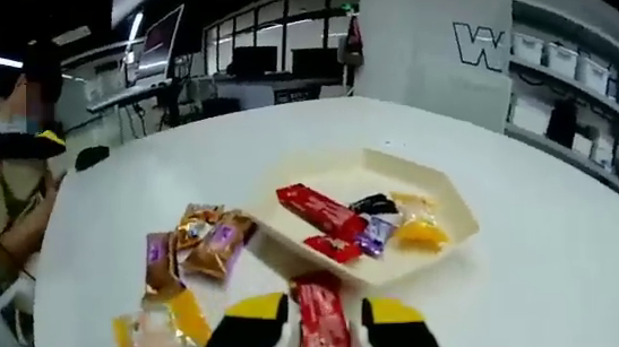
How wide is the red snack bar at pixel [331, 217] from the gripper's point of view? [inches]
About 1 inch.

Farther one, the yellow snack packet at pixel [149, 334] or the tray at pixel [346, 175]?
The tray.

